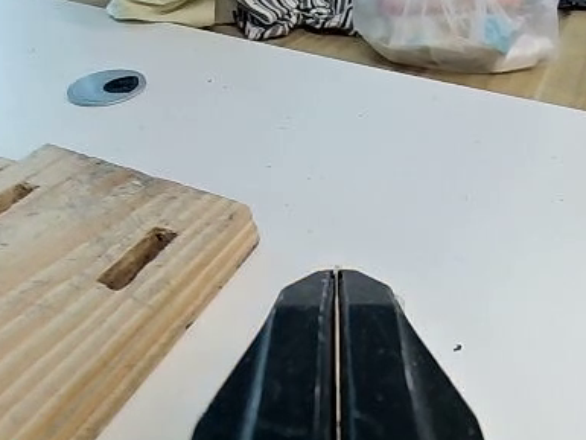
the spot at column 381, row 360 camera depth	6.6 cm
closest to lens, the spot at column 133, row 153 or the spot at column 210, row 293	The spot at column 210, row 293
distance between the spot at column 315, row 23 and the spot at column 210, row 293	36.9 cm
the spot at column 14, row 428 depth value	15.0 cm
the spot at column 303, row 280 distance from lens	9.0 cm
